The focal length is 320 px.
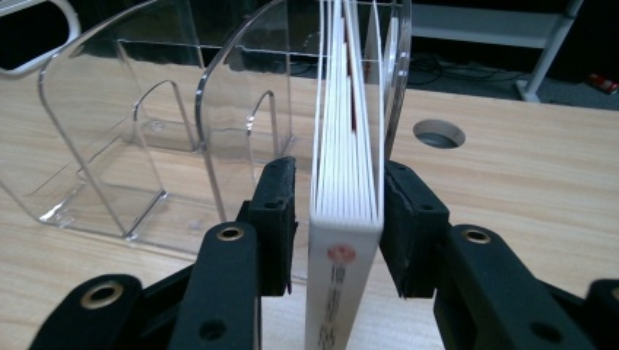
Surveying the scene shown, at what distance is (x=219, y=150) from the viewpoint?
0.15m

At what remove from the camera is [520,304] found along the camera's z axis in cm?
5.2

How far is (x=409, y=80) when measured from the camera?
1.73 meters

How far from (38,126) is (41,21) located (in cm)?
15.8

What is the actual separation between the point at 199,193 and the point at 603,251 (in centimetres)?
29.4

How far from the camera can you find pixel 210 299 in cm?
5.4

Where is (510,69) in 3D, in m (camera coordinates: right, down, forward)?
(1.142, -0.605, 1.778)

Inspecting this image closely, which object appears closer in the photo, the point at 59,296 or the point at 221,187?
the point at 221,187

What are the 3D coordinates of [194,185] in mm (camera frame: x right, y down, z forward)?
(-94, 8, 263)

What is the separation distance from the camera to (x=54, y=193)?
25.4 cm

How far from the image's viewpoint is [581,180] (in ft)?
0.87

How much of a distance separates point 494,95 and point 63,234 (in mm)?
1842

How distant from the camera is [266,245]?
7.8 cm

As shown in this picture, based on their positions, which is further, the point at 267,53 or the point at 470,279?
the point at 267,53

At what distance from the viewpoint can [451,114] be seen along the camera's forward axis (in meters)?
0.34

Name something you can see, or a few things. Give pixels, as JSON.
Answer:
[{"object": "white book", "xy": [346, 181]}]

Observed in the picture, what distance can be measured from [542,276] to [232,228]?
0.709ft

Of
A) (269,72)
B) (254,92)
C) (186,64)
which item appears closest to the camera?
(254,92)
